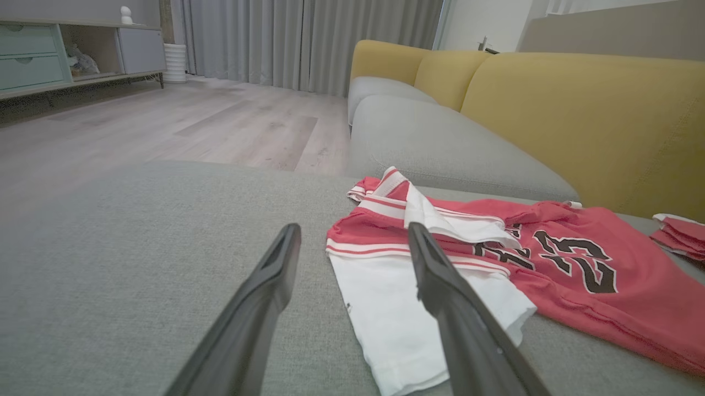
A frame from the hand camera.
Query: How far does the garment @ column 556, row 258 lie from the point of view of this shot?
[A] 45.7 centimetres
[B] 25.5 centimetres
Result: B
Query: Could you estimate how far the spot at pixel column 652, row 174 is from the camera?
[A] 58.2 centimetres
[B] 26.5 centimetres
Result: A
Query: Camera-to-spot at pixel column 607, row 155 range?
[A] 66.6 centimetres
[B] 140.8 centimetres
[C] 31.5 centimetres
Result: A
